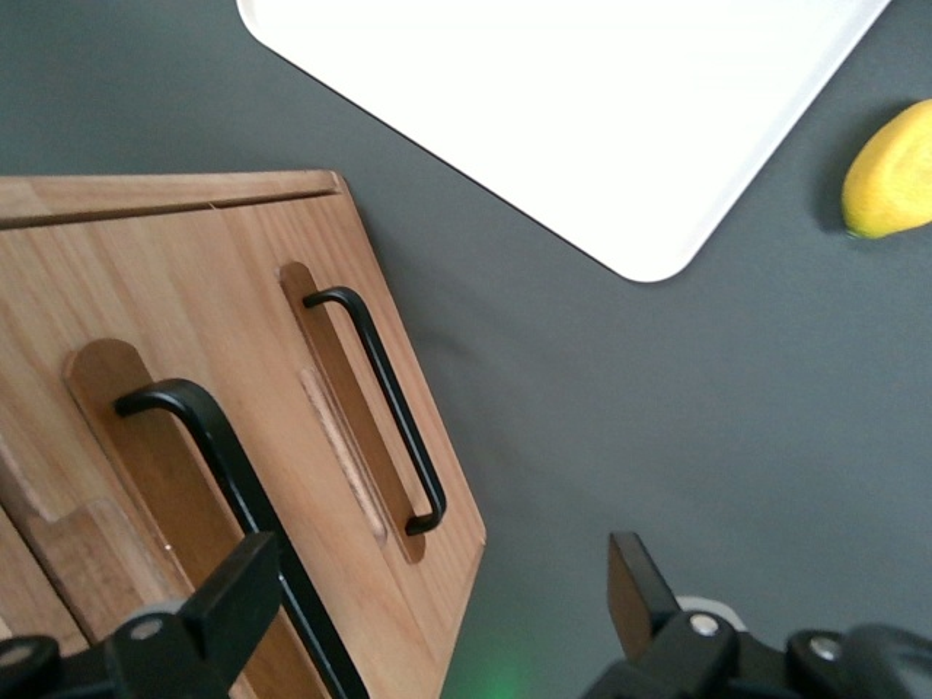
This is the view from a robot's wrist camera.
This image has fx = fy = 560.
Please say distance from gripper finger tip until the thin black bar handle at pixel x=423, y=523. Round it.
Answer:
0.22 m.
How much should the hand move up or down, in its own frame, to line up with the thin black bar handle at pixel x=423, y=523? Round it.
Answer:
Down 0.09 m.
